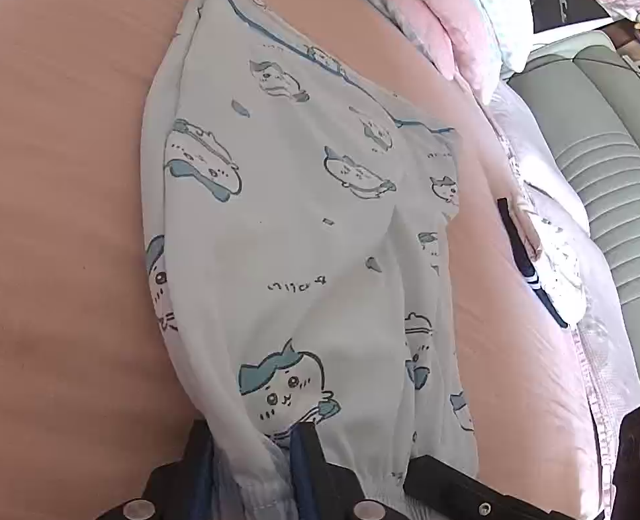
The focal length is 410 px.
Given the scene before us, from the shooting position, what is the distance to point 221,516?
0.096 metres

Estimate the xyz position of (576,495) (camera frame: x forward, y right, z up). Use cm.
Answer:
(36.1, 32.8, -25.9)

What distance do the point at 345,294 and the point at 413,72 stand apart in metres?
0.490

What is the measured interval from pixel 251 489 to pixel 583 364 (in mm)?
679

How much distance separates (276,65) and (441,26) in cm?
58.9

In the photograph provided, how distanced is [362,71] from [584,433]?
0.546 m

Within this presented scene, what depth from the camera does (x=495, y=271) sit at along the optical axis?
1.239 feet

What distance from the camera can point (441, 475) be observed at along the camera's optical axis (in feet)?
0.461

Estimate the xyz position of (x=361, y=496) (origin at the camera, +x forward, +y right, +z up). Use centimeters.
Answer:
(8.2, 1.1, -5.3)

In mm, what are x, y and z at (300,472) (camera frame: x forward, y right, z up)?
(90, -3, -52)

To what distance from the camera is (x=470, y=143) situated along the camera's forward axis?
1.873 feet

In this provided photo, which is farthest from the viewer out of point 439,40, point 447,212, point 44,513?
point 439,40

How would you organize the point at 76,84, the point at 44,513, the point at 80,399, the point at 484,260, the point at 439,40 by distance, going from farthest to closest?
the point at 439,40, the point at 484,260, the point at 76,84, the point at 80,399, the point at 44,513

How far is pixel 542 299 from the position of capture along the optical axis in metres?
0.497

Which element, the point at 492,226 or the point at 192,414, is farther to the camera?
the point at 492,226

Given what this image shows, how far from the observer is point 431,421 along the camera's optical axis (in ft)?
0.552

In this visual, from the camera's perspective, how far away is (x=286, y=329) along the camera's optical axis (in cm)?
14.1

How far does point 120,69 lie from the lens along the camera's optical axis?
0.155 metres

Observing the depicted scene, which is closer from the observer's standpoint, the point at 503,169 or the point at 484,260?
the point at 484,260

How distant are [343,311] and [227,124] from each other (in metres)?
0.099

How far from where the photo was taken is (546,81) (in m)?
1.217

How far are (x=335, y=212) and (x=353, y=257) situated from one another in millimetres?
25
